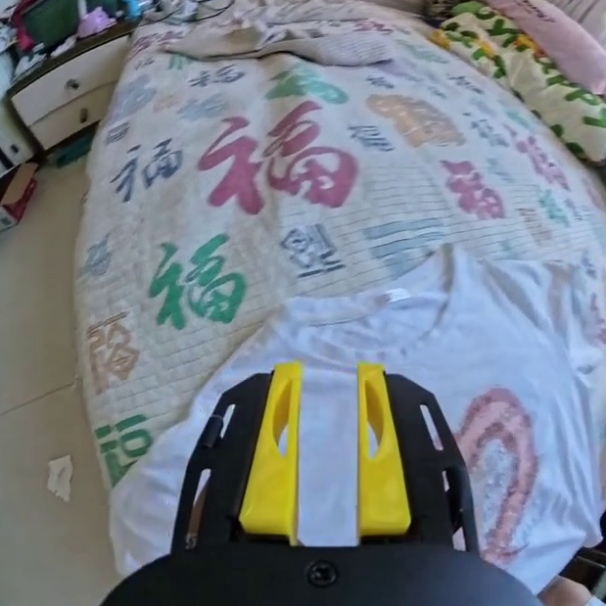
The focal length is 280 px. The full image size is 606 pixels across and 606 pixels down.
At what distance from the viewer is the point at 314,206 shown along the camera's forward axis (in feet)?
1.062

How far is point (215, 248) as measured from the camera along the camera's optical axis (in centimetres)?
29.6

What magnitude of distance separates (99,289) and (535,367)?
572 mm

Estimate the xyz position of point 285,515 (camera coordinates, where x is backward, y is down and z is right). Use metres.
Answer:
(-0.054, 0.051, -0.006)

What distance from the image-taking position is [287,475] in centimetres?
6.6

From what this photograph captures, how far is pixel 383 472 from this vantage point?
0.064 metres

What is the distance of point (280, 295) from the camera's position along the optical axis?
0.282 meters

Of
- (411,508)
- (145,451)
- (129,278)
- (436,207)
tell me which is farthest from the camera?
(436,207)

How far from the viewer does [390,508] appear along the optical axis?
5.3 cm

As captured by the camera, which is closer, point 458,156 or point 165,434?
point 165,434

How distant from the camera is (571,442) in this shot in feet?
0.843

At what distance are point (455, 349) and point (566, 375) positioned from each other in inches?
9.63

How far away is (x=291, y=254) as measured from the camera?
0.299 meters

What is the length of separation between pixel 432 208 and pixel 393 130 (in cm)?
17.4

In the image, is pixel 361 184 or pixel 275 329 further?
pixel 361 184

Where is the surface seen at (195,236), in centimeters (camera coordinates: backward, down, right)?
(-29.8, -7.7, -12.0)

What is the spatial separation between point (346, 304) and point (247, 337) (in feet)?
0.347

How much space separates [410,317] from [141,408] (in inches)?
11.71

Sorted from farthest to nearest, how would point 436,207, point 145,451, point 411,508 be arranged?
point 436,207 > point 145,451 > point 411,508

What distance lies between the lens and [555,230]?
0.399m

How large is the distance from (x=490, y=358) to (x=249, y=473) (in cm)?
32.9

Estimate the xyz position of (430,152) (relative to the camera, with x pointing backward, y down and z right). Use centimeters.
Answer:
(-40.3, -26.3, 20.3)

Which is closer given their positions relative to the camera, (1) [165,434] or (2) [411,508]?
(2) [411,508]
